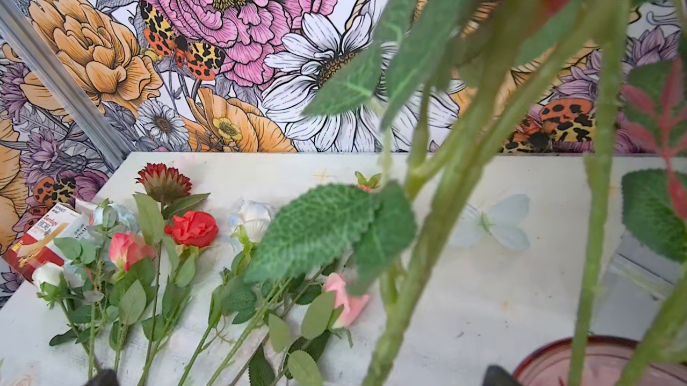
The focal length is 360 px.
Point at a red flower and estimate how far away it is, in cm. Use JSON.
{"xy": [195, 230], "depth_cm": 54.7}
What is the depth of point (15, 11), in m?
0.673
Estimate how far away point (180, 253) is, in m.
0.548
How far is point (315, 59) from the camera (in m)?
0.550
